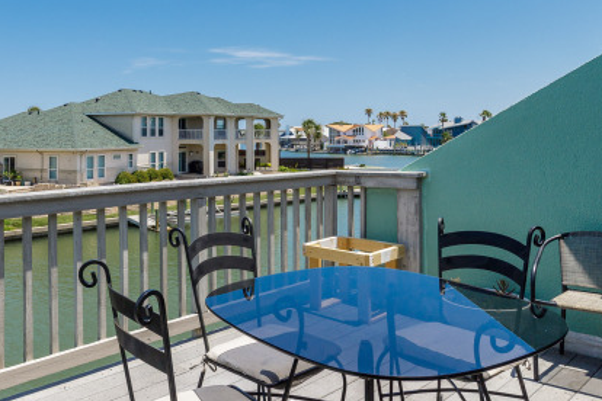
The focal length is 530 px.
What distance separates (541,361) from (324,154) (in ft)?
144

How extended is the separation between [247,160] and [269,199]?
30069 mm

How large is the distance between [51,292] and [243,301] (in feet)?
3.79

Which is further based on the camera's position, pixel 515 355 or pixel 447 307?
pixel 447 307

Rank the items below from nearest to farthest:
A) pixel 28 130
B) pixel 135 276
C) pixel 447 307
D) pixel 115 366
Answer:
pixel 447 307, pixel 115 366, pixel 135 276, pixel 28 130

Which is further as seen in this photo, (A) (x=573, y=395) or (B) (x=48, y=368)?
(A) (x=573, y=395)

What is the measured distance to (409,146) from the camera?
5838cm

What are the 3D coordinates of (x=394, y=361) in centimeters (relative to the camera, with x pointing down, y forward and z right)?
(45, 170, 25)

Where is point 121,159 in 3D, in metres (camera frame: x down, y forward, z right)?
(-2.21, 26.87, -9.66)

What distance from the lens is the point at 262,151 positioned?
3549 cm

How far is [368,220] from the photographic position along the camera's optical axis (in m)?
4.28

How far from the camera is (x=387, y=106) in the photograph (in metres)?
76.5

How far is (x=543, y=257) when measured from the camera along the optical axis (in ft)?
12.1

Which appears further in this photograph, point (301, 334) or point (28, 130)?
point (28, 130)

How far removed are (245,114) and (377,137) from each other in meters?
41.7

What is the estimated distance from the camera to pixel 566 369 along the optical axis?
3.42m

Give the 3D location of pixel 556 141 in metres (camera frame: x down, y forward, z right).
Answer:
(-0.39, 3.56, 1.50)

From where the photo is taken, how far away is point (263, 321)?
202cm

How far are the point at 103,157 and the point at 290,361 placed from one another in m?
25.6

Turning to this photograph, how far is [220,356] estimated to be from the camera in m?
2.20

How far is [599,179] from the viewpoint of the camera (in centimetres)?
348

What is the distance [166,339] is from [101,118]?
29.8 m

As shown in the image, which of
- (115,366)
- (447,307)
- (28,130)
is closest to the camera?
(447,307)
